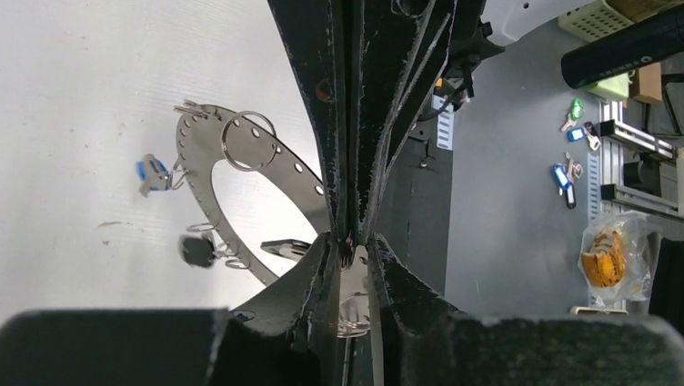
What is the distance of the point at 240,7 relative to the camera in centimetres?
42.8

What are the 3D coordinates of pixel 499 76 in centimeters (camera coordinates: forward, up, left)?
(61.6, 18.5, -25.1)

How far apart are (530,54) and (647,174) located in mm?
396

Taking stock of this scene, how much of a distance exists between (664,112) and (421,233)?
3.17 m

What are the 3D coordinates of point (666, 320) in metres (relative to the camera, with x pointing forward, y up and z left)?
(0.878, -0.297, -0.755)

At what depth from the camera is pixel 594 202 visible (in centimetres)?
70.2

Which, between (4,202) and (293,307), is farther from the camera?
(4,202)

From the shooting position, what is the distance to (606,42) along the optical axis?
637mm

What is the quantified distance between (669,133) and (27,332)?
11.833 feet

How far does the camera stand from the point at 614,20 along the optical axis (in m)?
0.64

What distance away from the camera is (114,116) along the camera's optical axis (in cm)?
36.3

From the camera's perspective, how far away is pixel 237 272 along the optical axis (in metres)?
0.40

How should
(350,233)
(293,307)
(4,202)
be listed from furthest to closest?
(4,202)
(350,233)
(293,307)

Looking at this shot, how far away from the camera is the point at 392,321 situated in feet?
0.23

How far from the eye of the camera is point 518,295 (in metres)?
0.58

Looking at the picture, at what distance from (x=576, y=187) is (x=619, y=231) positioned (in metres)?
0.11

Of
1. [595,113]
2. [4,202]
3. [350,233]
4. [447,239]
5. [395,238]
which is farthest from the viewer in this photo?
[595,113]

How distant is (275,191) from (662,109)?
3.32 meters

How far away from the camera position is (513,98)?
62.6 centimetres

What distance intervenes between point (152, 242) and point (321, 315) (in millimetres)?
330

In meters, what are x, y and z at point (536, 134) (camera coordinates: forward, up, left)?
(0.643, 0.097, -0.324)

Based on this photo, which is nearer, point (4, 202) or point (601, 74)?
point (4, 202)

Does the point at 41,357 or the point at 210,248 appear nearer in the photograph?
the point at 41,357
